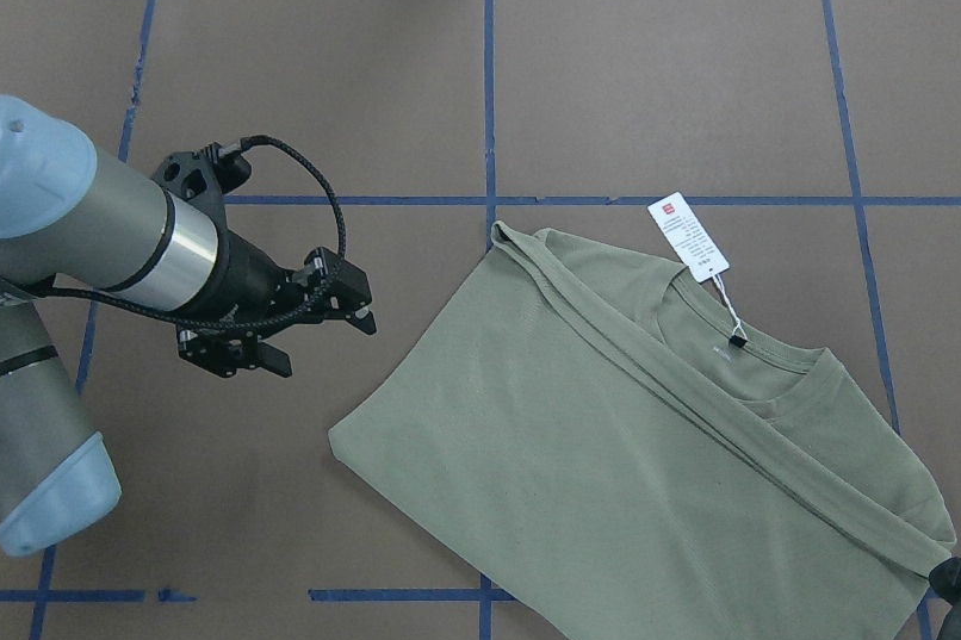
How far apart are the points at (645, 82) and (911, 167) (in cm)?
30.8
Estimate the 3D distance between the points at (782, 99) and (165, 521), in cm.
78.4
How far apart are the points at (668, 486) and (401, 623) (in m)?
0.274
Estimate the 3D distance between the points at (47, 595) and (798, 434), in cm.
71.2
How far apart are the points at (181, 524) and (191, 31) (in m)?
0.562
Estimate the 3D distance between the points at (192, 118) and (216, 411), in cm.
34.0
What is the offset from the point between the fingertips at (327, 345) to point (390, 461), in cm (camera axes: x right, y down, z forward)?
4.5, 11.1, 6.1
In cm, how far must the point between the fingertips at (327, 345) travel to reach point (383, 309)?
14.9
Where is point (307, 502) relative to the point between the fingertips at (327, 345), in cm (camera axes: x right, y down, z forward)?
-3.6, 15.3, 7.7
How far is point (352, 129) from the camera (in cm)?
93.0
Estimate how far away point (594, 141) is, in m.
0.930
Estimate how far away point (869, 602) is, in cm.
73.5
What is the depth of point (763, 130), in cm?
93.3
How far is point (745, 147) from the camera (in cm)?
92.7
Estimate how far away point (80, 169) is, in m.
0.460
